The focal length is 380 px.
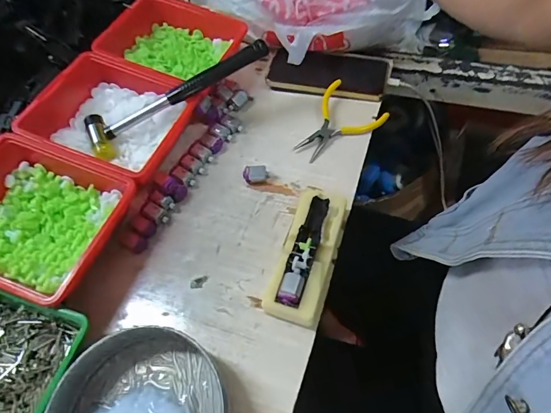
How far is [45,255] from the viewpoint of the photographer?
36.7 cm

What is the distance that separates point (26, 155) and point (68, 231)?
0.363 feet

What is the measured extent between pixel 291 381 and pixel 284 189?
20.5cm

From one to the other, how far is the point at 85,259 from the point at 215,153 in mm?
196

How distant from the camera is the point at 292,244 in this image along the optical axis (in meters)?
0.373

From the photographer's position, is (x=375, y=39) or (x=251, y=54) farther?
(x=375, y=39)

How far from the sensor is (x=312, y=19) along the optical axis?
1.688 feet

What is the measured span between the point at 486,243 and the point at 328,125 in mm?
254

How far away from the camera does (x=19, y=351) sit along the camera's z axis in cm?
33.3

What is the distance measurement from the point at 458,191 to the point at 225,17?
0.779 metres

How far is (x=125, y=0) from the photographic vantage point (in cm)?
65.0

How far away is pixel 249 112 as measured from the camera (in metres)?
0.509

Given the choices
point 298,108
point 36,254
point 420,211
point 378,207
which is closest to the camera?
point 36,254

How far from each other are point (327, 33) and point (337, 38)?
0.102 ft

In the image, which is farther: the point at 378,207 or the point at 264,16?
the point at 378,207

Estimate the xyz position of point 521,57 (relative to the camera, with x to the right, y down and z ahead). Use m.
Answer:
(0.365, -0.221, 0.559)

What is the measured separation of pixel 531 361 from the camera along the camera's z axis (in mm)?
214

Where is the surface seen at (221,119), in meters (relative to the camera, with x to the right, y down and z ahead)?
(-0.069, -0.112, 0.489)

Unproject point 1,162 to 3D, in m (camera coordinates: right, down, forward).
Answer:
(-0.299, -0.048, 0.411)

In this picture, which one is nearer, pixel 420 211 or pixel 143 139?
pixel 143 139

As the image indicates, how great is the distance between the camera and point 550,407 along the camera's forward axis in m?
0.204

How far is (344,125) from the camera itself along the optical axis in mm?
479

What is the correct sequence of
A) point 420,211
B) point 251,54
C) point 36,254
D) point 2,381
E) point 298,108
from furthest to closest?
point 420,211, point 298,108, point 251,54, point 36,254, point 2,381
